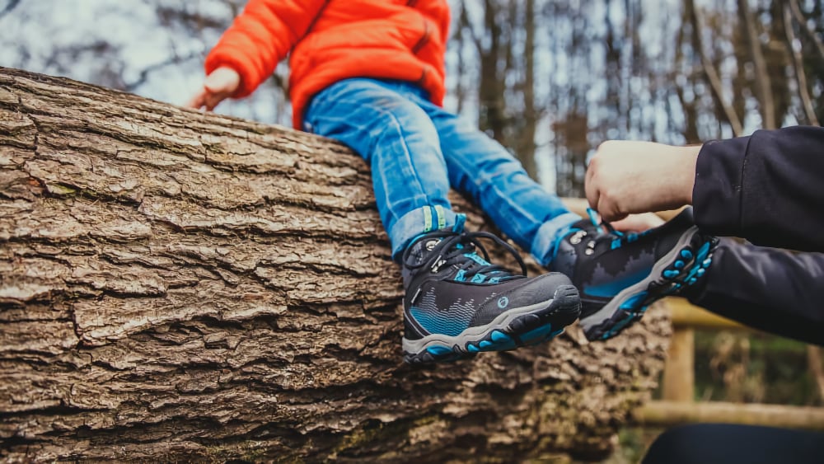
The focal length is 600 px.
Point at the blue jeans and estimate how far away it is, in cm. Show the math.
Position in the image: (434, 165)
Edge pixels: (316, 96), (558, 236)
Size in the image = √((558 − 316)² + (236 − 96)²) = 280 px
Physical size ≈ 31.8 cm
Distance from the camera = focal length × physical size / size in the image = 600 × 31.8 / 280 = 68.1 cm
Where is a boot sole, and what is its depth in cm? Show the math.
Position in the image: (500, 331)
Edge pixels: (404, 359), (579, 306)
Size in the image = √((579 − 404)² + (359 − 306)²) = 183 px
Physical size ≈ 14.9 cm
Distance from the camera = focal length × physical size / size in the image = 600 × 14.9 / 183 = 48.9 cm
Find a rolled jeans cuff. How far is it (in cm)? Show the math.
Position in the image: (419, 226)
Edge pixels: (391, 241), (449, 209)
Size in the image = √((449 − 391)² + (241 − 209)²) = 66 px
Physical size ≈ 6.6 cm
Distance from the camera = focal length × physical size / size in the image = 600 × 6.6 / 66 = 60.0 cm
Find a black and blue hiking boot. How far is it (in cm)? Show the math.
Position in the image: (475, 300)
Edge pixels: (406, 292), (579, 311)
Size in the image = √((579 − 406)² + (311 − 292)²) = 174 px
Physical size ≈ 15.4 cm
Distance from the camera = focal length × physical size / size in the image = 600 × 15.4 / 174 = 53.1 cm
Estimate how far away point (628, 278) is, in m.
0.564
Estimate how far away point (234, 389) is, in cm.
56.1
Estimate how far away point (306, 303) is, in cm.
59.9
